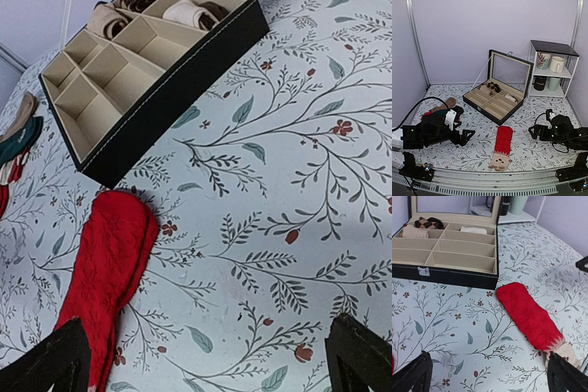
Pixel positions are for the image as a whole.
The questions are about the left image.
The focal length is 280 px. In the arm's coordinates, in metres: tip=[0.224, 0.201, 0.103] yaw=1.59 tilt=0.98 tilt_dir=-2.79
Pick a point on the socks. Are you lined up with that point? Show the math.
Socks: at (108, 267)
Spot straight below the gripper: (271, 325)
Error right in the picture: about -0.134 m
Error up in the picture: about 0.050 m
Picture right, in the arm's axes = (cos(yaw), sin(yaw)) = (cos(1.59), sin(1.59)) = (-0.019, 1.000)
Picture up, in the arm's axes = (-sin(yaw), cos(yaw)) = (-1.000, -0.019)
Move = error right * picture right + error up * picture up = -0.134 * (-0.019, 1.000) + 0.050 * (-1.000, -0.019) = (-0.047, -0.135) m
New position = tip + move = (0.224, 0.201) + (-0.047, -0.135) = (0.177, 0.066) m
Distance to move = sqrt((-0.047)^2 + (-0.135)^2) = 0.143 m
Lined up (within 0.02 m)? 0.143 >= 0.02, so no
